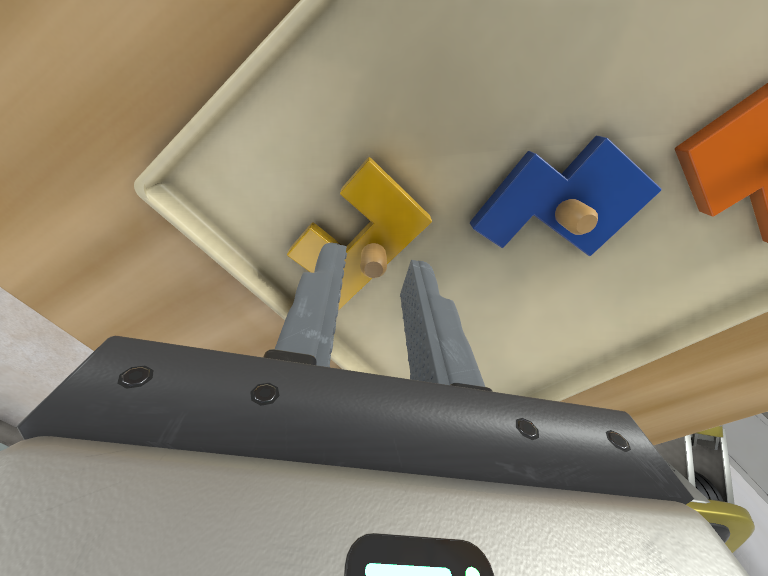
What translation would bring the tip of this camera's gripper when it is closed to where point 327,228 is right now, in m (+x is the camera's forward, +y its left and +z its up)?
(0.021, 0.026, 0.024)

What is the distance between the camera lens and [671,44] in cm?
13.5

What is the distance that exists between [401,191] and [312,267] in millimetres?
62

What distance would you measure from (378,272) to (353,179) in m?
0.045

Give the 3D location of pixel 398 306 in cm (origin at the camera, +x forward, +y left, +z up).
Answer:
(20.2, -0.9, -1.1)

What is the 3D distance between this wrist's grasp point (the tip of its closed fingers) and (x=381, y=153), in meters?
0.056

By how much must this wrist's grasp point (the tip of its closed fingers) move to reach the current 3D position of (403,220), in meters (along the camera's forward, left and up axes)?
(0.010, -0.014, 0.026)

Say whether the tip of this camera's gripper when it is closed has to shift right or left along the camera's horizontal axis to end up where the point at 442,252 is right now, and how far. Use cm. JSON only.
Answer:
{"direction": "right", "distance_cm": 3.7}

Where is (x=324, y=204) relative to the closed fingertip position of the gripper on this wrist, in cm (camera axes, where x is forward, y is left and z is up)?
(1.4, 2.6, 3.5)

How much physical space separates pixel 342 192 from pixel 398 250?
4.1 centimetres

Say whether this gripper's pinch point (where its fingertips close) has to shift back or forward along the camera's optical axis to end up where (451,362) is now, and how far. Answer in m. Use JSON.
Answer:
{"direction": "back", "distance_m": 0.058}

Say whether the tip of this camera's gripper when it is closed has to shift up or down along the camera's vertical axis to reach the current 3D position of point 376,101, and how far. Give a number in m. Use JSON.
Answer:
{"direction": "up", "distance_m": 0.074}

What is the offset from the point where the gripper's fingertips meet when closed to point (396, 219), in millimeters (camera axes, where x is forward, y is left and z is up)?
(10, -11, 26)

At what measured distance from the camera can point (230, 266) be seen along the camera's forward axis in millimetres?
169

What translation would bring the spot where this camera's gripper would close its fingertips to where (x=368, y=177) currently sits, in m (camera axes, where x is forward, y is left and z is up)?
(-0.001, 0.003, 0.043)

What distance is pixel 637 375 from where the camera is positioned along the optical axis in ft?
0.810

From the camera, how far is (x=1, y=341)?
1201 millimetres

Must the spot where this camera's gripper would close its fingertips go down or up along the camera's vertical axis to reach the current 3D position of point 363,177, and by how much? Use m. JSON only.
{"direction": "up", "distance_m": 0.043}

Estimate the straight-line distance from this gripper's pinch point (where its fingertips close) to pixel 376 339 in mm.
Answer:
76

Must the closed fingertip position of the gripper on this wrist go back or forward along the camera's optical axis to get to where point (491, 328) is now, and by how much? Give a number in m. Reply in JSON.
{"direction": "forward", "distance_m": 0.061}
